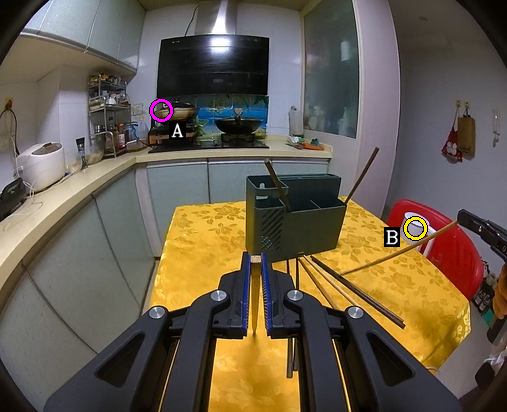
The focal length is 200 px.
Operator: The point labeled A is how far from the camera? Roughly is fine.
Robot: Depth: 1023 millimetres.
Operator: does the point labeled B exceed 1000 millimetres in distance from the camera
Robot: no
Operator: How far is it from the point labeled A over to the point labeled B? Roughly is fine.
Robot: It's about 1495 millimetres.
